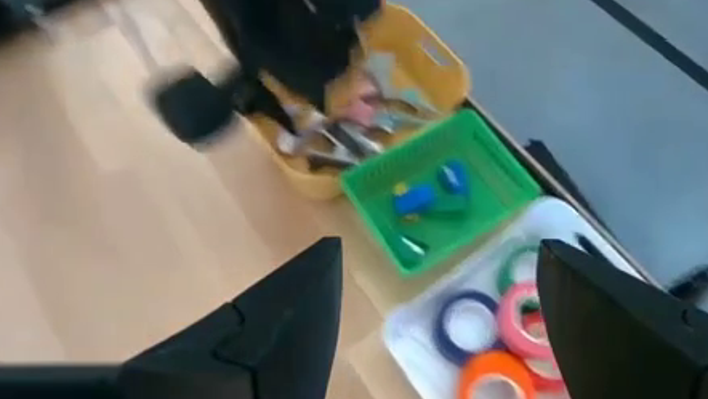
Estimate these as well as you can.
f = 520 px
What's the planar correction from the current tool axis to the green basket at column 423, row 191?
It's 14 mm right and 133 mm down.
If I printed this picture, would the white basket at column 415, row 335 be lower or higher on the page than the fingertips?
The white basket at column 415, row 335 is lower in the picture.
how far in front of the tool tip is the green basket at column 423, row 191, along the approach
Close to 355 mm.
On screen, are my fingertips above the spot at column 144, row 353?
Yes.
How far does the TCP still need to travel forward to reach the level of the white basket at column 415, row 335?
The white basket at column 415, row 335: 284 mm.
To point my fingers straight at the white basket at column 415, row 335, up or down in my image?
In the picture, down.
